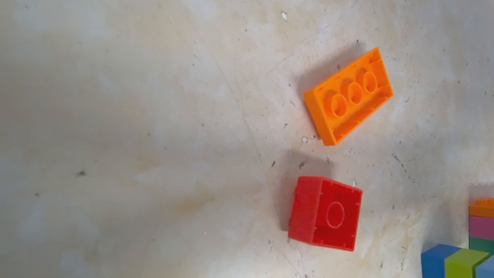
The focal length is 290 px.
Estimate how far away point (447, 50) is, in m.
0.26
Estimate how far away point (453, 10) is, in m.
0.27
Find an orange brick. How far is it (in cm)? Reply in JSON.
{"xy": [345, 99], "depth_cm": 17.1}
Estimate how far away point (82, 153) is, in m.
0.11
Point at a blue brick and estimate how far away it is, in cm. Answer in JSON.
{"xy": [433, 258], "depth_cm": 22.8}
